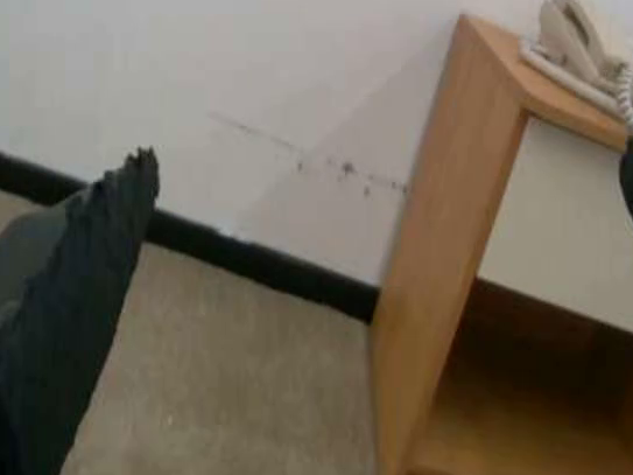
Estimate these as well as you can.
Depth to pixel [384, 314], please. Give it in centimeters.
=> 92.3 centimeters
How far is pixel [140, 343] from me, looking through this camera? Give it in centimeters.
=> 81.5 centimeters
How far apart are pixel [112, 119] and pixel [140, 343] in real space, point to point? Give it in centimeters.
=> 27.8 centimeters
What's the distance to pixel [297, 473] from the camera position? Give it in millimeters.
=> 745 millimeters
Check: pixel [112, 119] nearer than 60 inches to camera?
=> yes
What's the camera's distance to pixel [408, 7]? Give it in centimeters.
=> 82.5 centimeters
